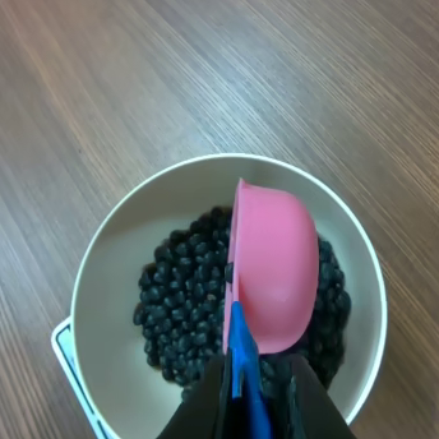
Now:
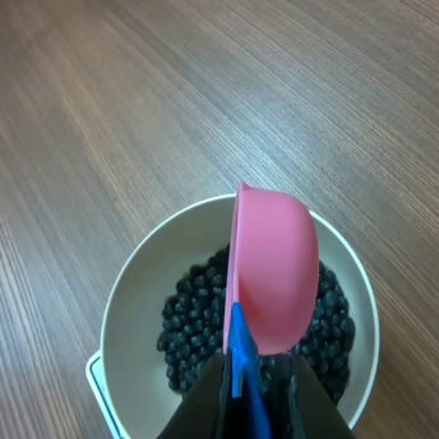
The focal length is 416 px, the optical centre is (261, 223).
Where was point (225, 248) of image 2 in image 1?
[209, 213]
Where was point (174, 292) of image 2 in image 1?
[152, 260]
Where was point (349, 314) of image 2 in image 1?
[344, 288]
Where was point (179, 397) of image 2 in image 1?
[159, 374]
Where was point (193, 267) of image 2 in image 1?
[173, 233]
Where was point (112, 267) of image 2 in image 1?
[78, 227]
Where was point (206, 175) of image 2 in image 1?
[184, 128]
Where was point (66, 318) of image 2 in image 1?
[27, 282]
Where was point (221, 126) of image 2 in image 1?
[201, 73]
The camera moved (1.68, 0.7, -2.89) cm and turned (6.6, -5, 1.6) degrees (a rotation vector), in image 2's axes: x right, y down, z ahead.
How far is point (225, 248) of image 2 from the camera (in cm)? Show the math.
In image 1: (209, 213)
Lens distortion: small
Without the rotation = (209, 213) rotated by (-6.6, 5, -1.6) degrees = (246, 262)
Parallax in x = 246 - 225 = 21 px
Pixels from centre = 246 - 261 = -15 px
Depth = (focal length · move right - pixels from centre · move ahead) / parallax = (416 · 1.68 - (-15) · (-2.89)) / 21 = (698.88 - 43.35) / 21 = 655.53 / 21 = 31.2 cm
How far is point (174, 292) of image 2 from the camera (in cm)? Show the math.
In image 1: (152, 260)
Lens distortion: small
Without the rotation = (152, 260) rotated by (-6.6, 5, -1.6) degrees = (190, 310)
Parallax in y = 310 - 292 = 18 px
Pixels from centre = 310 - 223 = 87 px
Depth = (focal length · move down - pixels from centre · move ahead) / parallax = (416 · 0.7 - 87 · (-2.89)) / 18 = (291.2 - (-251.43)) / 18 = 542.63 / 18 = 30.1 cm
